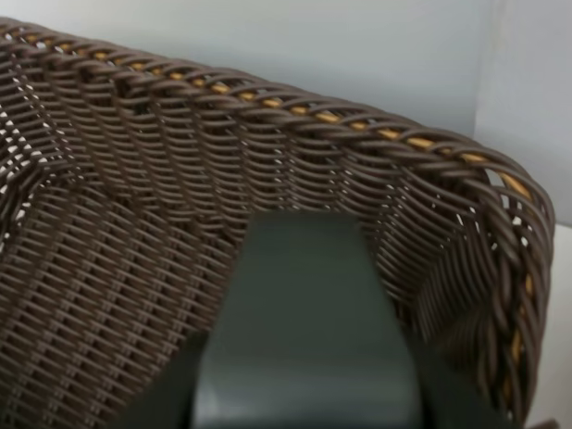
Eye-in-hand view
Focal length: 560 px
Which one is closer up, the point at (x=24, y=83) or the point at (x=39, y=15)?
The point at (x=24, y=83).
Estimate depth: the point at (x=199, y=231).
It's about 308 millimetres away.
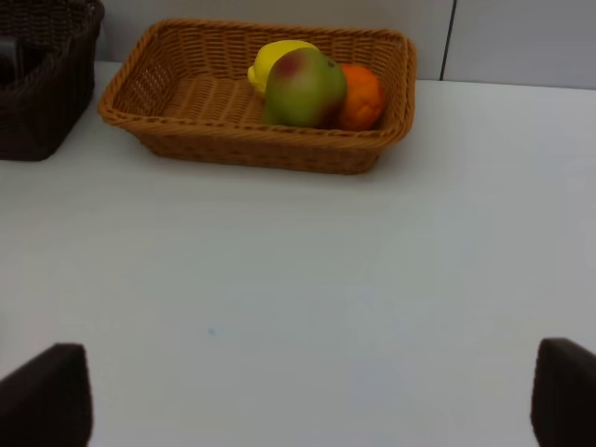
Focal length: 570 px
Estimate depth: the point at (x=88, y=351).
It's about 438 millimetres away.
